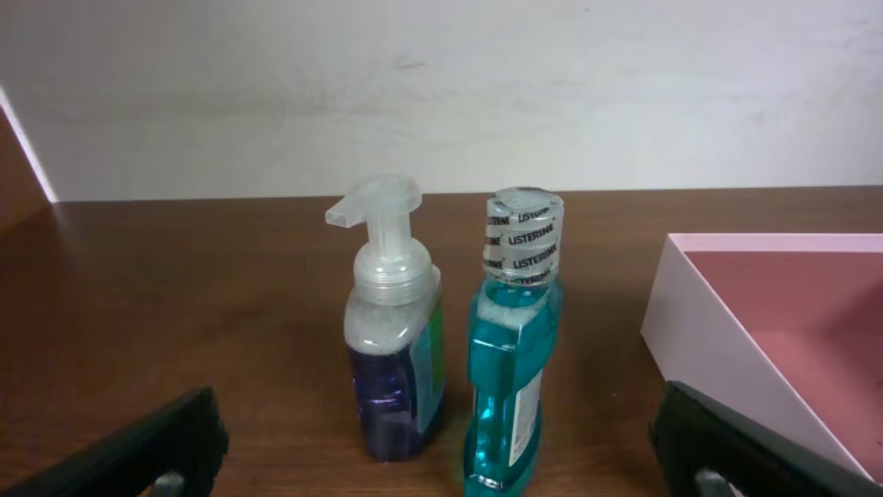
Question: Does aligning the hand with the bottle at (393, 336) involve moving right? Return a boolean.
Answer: false

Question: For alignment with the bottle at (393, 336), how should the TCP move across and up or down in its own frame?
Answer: Shift 0.9 in to the left and 2.5 in down.

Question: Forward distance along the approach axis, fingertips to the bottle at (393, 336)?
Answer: About 4.3 in, forward only.

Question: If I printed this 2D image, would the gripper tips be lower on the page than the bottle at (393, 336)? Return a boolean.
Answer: True.

